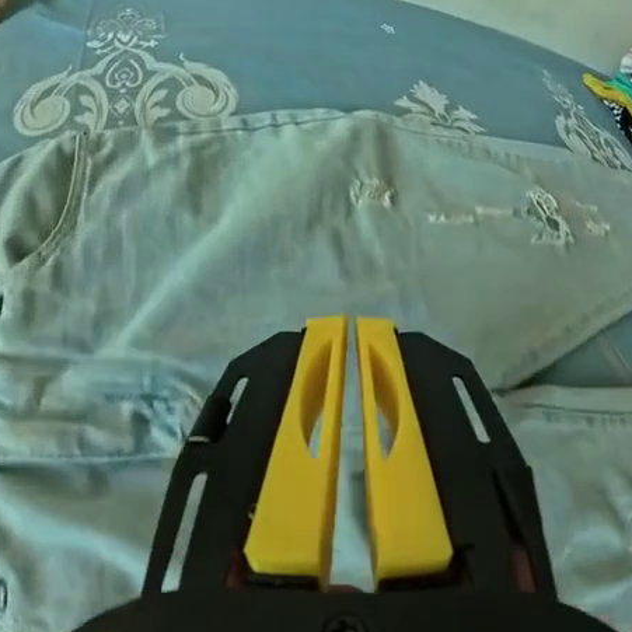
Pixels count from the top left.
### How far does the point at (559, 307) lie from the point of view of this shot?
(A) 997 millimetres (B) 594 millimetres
(B)

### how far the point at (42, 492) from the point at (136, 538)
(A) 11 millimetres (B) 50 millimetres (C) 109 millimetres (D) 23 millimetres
(C)

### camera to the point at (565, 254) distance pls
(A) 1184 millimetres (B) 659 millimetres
(B)

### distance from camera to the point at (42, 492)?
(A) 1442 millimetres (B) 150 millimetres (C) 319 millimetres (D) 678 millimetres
(C)

